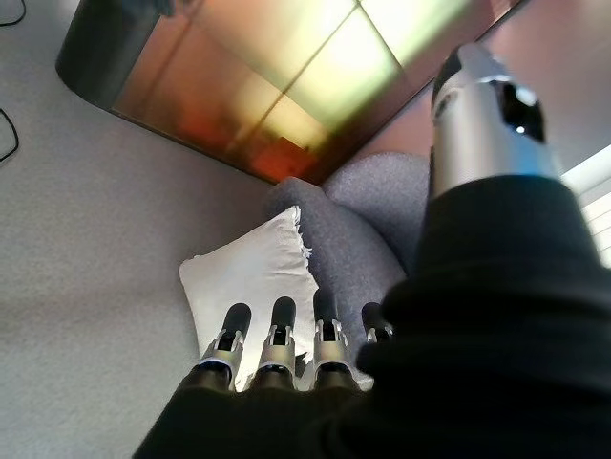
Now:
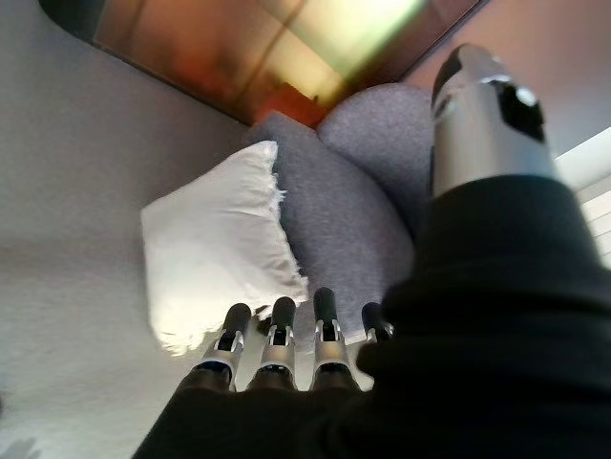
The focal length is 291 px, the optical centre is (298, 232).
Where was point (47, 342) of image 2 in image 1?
[119, 407]
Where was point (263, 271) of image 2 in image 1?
[309, 324]
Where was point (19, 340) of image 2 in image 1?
[96, 409]
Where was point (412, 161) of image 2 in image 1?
[400, 208]
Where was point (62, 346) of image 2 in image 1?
[131, 409]
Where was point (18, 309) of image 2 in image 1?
[91, 379]
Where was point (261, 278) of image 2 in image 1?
[307, 331]
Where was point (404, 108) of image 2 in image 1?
[394, 168]
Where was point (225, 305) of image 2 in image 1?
hidden
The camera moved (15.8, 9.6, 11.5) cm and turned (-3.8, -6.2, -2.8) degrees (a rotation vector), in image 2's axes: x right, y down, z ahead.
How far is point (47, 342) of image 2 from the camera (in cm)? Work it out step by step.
Match in image 1: (119, 407)
Lens distortion: small
Without the rotation = (119, 407) rotated by (3.8, 6.2, 2.8) degrees = (158, 365)
Disparity in x = 158 − 47 = 111 px
Pixels from centre = 158 − 298 = -140 px
Depth = (focal length × move right − pixels from centre × move ahead) ÷ disparity = (291 × 15.8 − (-140) × 11.5) ÷ 111 = (4597.8 − (-1610)) ÷ 111 = 6207.8 ÷ 111 = 55.9 cm
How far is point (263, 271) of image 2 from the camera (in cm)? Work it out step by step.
Match in image 1: (309, 324)
Lens distortion: small
Without the rotation = (309, 324) rotated by (3.8, 6.2, 2.8) degrees = (336, 305)
Disparity in x = 336 − 263 = 73 px
Pixels from centre = 336 − 298 = 38 px
Depth = (focal length × move right − pixels from centre × move ahead) ÷ disparity = (291 × 15.8 − 38 × 11.5) ÷ 73 = (4597.8 − 437) ÷ 73 = 4160.8 ÷ 73 = 57.0 cm
